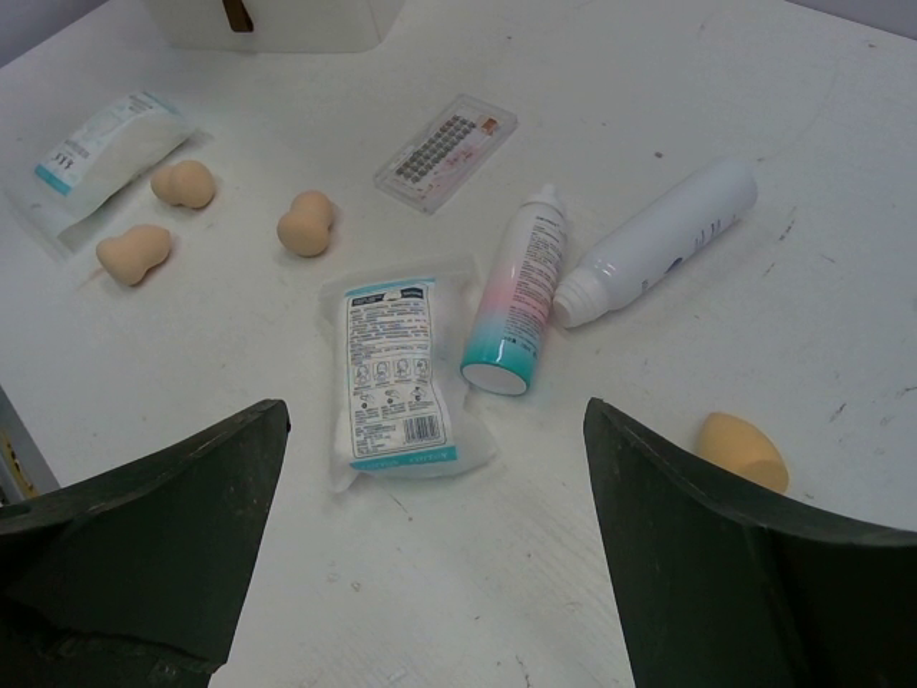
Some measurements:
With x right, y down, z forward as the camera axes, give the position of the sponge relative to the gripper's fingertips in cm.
15.2, 3.3, 13.8
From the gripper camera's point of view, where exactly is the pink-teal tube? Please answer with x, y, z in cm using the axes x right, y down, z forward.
3.5, -3.6, 34.6
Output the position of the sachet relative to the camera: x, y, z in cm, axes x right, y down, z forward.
-4.1, 0.8, 33.5
